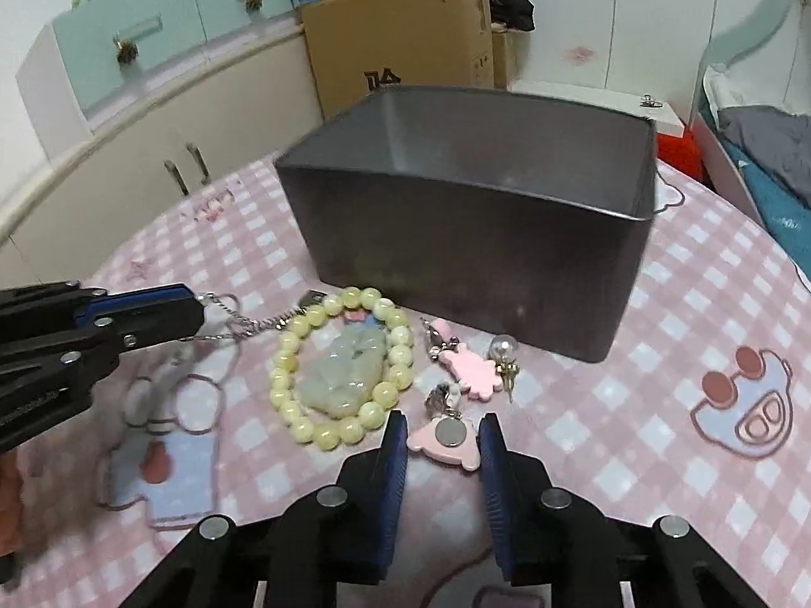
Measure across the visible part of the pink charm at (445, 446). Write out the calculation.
Real size: about 1.6 cm
Edges: (440, 462), (454, 418)
Apparent size = sqrt((454 - 440)^2 + (462 - 418)^2) = 46 px
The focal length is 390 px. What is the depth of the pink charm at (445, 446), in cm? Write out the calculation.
Distance from the camera = focal length * real size / apparent size = 390 * 1.6 / 46 = 13.6 cm
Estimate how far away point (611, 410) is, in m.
0.131
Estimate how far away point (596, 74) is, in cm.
122.7
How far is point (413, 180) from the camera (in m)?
0.117
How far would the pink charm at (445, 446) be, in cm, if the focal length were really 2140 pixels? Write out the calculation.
Distance from the camera = focal length * real size / apparent size = 2140 * 1.6 / 46 = 74.4 cm
